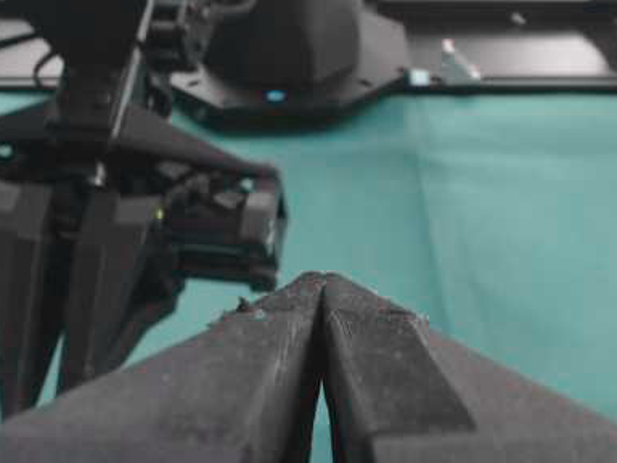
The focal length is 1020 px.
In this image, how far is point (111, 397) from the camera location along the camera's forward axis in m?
0.070

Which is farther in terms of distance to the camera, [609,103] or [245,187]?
[609,103]

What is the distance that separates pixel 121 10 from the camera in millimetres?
311

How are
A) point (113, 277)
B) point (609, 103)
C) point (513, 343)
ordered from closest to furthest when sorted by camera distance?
point (113, 277)
point (513, 343)
point (609, 103)

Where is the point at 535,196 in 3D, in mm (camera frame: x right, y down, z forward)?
(133, -20, 601)

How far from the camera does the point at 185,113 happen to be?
0.669 m

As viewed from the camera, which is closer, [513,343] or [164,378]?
[164,378]

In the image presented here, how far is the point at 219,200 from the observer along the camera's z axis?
0.332 m

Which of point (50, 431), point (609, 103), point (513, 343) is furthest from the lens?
point (609, 103)

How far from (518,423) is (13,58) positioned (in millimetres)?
705

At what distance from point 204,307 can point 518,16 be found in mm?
412

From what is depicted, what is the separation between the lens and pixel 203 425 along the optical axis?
0.214 feet

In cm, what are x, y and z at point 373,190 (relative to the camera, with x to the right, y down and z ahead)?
(3.8, -2.4, 60.3)

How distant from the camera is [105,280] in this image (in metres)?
0.296

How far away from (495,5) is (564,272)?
32.9cm

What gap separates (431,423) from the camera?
6.6 cm

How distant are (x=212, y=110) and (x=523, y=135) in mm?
198

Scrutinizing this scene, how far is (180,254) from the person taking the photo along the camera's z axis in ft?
1.077

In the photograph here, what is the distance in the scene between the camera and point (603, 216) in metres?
0.587

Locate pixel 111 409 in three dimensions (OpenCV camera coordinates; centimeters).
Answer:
(-1.3, 1.2, 6.7)

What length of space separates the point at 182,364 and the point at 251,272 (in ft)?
0.840

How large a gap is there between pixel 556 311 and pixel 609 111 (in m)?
0.211

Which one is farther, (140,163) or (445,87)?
(445,87)
